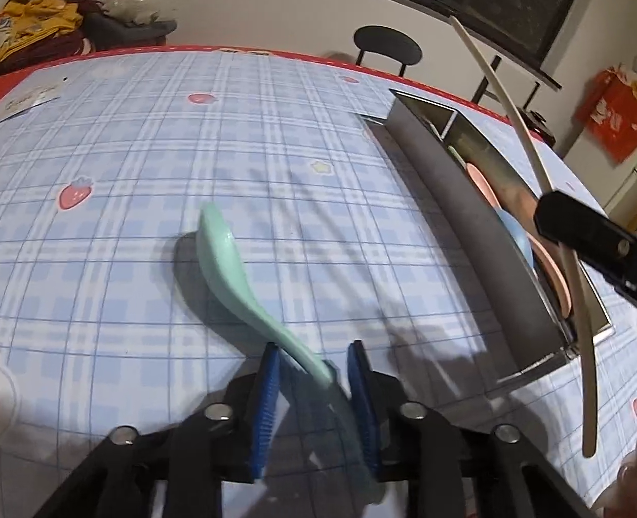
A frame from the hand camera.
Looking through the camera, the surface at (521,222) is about 241 millimetres away.
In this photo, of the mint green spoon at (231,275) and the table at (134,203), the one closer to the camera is the mint green spoon.
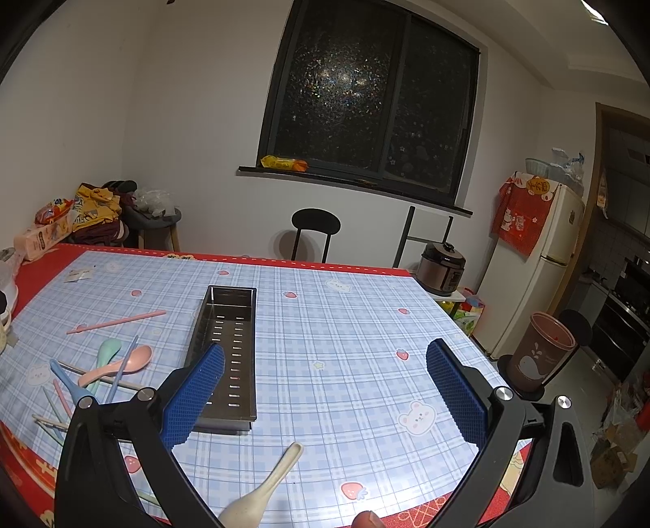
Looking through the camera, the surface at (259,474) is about 200 millimetres away.
